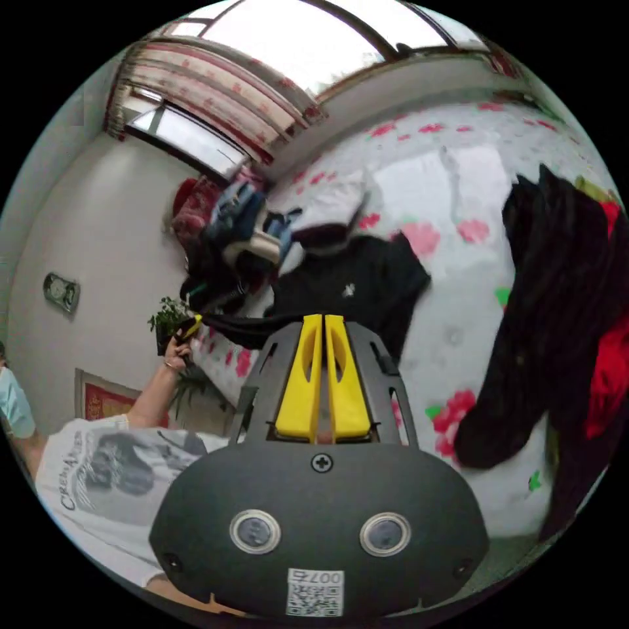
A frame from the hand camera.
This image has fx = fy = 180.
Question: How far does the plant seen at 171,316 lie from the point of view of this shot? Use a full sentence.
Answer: In camera coordinates, the plant seen at 171,316 has a depth of 127.3 cm.

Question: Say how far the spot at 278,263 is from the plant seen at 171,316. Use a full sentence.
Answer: The actual distance between the spot at 278,263 and the plant seen at 171,316 is close to 116.3 cm.

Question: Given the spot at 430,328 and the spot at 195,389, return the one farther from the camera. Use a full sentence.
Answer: In this photo, of the spot at 430,328 and the spot at 195,389, the more distant one is the spot at 195,389.

